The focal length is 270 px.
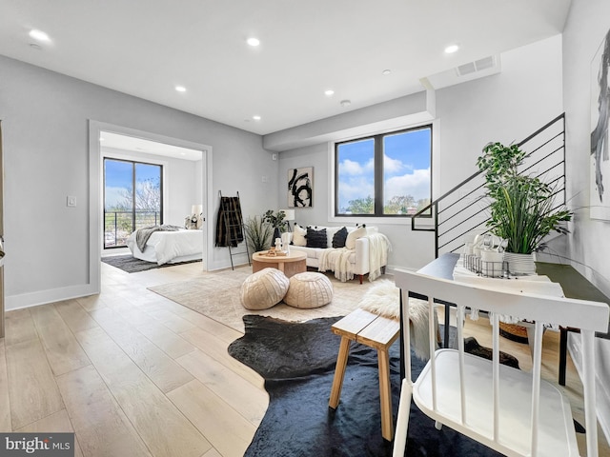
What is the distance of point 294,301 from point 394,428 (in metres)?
1.70

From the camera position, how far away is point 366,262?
3820 mm

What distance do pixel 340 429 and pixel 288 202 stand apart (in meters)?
4.85

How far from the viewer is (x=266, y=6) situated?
2.07 m

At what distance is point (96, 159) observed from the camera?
133 inches

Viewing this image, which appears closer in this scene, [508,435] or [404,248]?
[508,435]

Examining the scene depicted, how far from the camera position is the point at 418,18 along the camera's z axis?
7.23ft

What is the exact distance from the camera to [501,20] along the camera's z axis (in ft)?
7.34

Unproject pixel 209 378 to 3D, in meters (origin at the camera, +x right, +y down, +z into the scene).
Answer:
(-0.60, 0.93, 1.68)

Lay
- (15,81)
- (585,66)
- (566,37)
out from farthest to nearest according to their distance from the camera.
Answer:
(15,81) > (566,37) > (585,66)

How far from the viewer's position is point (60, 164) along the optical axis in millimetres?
3111

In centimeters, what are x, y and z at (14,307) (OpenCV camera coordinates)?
(-304, 82, 282)

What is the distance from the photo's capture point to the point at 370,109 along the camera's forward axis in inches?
161

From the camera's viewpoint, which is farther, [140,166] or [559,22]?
[140,166]

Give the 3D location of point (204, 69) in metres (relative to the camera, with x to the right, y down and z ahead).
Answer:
(-1.11, -1.77, 2.98)

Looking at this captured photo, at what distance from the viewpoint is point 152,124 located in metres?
3.88

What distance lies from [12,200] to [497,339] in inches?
165

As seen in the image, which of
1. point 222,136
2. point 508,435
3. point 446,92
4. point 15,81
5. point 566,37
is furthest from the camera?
point 222,136

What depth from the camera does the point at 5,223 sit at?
9.19 ft

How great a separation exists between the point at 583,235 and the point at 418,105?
2.66 metres

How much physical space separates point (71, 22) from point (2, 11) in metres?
0.47

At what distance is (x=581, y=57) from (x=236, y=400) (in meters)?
2.98

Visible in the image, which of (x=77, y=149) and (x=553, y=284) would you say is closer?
(x=553, y=284)
